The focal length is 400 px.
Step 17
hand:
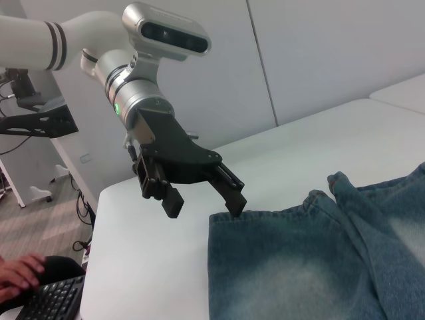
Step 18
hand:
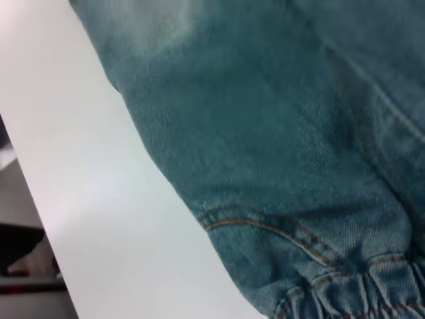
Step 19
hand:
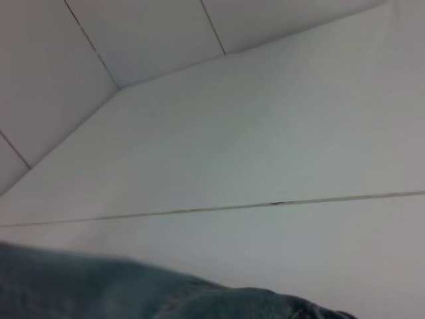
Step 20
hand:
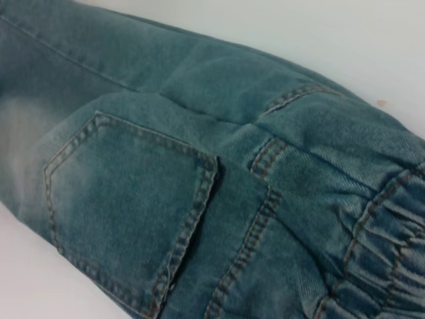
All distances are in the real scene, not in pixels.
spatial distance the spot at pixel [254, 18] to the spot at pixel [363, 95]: 11.6 cm
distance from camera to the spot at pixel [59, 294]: 28.2 cm
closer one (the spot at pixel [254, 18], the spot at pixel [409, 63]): The spot at pixel [409, 63]
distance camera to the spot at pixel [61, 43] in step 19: 104.3 cm
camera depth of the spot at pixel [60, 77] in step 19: 103.6 cm
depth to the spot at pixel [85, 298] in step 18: 27.7 cm
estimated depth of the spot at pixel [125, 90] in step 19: 120.4 cm
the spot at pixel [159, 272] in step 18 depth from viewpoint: 25.8 cm
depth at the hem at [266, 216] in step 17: 49.8 cm
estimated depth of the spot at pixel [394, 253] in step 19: 30.0 cm
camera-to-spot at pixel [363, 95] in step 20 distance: 26.3 cm
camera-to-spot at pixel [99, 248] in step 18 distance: 28.2 cm
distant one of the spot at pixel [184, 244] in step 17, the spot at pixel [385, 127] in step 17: The spot at pixel [385, 127] in step 17
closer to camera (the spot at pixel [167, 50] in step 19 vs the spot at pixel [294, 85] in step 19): The spot at pixel [294, 85] in step 19
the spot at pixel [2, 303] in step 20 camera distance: 29.6 cm
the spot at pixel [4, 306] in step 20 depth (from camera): 29.5 cm
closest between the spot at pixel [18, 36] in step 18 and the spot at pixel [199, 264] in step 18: The spot at pixel [199, 264] in step 18
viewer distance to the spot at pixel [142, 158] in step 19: 69.7 cm
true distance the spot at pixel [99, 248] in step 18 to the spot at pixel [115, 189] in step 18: 4.2 cm
